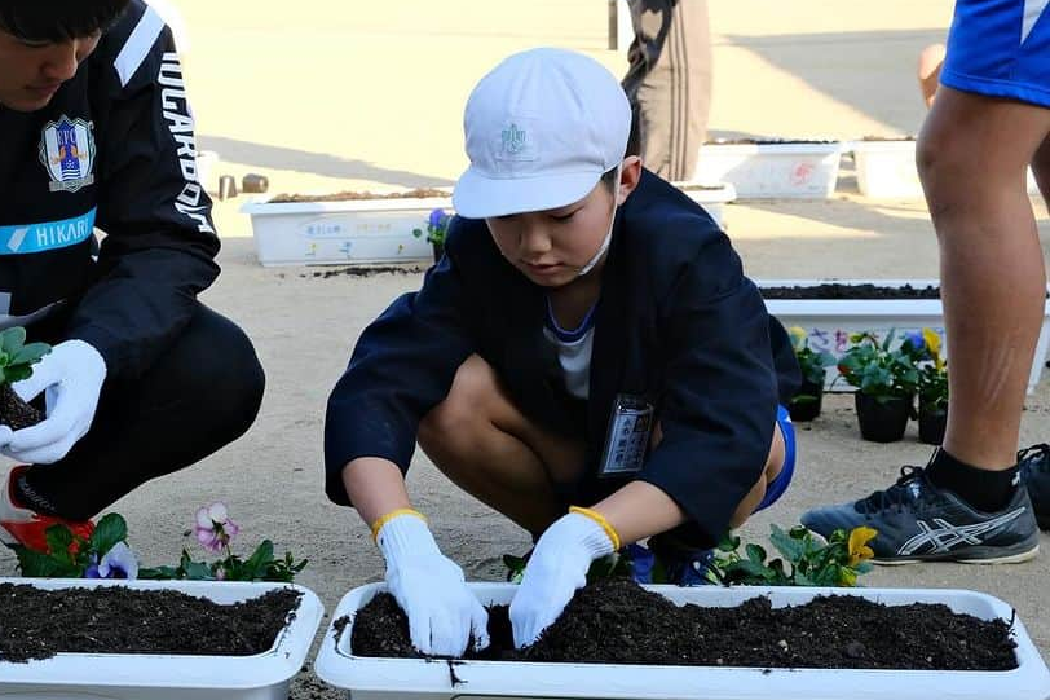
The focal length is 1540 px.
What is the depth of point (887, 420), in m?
3.64
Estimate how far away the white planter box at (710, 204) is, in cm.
575.0
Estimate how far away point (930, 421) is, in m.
3.61
